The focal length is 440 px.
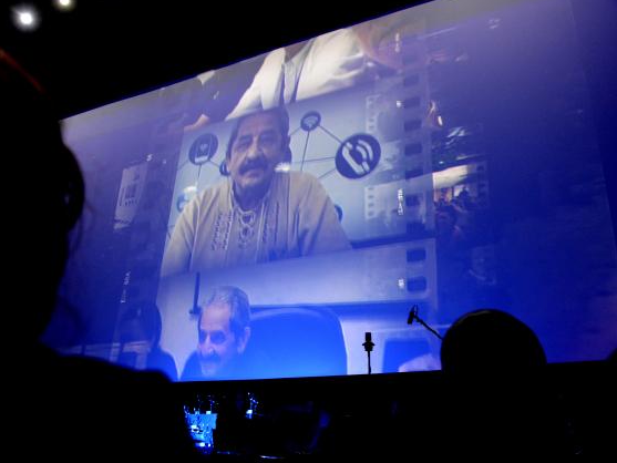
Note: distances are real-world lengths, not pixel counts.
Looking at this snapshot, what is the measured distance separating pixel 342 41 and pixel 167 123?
6.32ft

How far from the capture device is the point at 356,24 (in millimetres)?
3768

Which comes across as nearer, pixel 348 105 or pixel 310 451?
pixel 310 451

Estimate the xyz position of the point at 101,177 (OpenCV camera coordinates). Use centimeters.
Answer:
(-212, -55, 464)

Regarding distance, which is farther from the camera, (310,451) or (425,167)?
(425,167)

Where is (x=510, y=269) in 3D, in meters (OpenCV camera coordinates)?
(1.21, 0.23, 2.59)

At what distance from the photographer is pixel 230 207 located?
3721 millimetres

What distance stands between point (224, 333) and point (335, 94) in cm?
208

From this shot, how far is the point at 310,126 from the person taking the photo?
11.9 ft

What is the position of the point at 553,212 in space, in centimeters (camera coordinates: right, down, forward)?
(150, -12, 262)

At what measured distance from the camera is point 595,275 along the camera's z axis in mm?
2402

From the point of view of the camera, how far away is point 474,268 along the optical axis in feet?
8.80

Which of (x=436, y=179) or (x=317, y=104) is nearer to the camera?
(x=436, y=179)

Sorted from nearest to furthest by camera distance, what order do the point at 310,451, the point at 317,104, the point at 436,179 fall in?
the point at 310,451
the point at 436,179
the point at 317,104

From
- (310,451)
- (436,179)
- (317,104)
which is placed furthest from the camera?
(317,104)

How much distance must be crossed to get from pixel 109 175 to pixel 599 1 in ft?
14.7

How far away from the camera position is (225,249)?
142 inches

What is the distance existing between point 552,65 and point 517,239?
1.25 meters

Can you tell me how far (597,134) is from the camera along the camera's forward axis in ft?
8.70

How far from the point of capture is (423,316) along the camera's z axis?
271cm

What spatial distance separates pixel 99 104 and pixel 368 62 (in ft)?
10.7

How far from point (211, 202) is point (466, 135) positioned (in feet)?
7.06

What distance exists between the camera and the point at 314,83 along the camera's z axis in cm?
376
